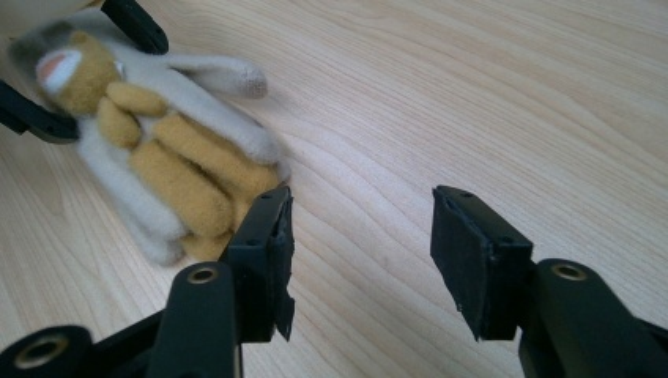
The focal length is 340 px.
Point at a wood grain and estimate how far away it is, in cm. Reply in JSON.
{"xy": [490, 98], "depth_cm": 19.1}
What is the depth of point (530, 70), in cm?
19.7
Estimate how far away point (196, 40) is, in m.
0.258
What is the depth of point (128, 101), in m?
0.167
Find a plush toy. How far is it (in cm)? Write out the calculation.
Pixel: (181, 156)
Opposite edges: (91, 166), (246, 61)
Apparent span = sqrt((246 - 91)^2 + (166 - 61)^2) = 187 px
Real span ≈ 9.8 cm
Depth = focal length * real span / apparent span = 340 * 9.8 / 187 = 17.8 cm
